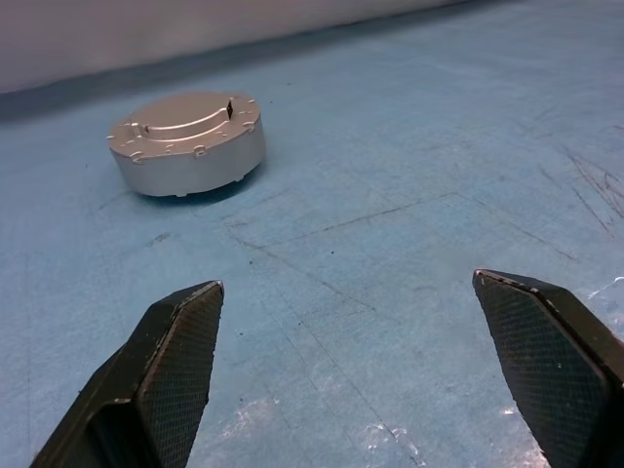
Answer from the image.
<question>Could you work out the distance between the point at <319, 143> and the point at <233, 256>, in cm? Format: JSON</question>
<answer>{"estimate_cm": 12.6}</answer>
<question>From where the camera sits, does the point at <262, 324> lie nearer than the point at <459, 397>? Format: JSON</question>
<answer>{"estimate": false}</answer>
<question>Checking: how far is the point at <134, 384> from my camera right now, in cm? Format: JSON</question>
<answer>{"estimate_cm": 6.2}</answer>
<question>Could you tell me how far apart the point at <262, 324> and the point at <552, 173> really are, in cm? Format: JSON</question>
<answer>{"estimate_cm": 19.2}</answer>
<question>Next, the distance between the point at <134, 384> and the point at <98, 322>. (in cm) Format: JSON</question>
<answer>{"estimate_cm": 12.3}</answer>
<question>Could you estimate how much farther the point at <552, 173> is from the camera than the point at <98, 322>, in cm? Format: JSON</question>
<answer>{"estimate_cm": 6.0}</answer>
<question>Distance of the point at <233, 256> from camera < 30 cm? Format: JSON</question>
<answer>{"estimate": true}</answer>
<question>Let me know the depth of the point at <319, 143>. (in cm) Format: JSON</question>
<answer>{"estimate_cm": 27.8}</answer>
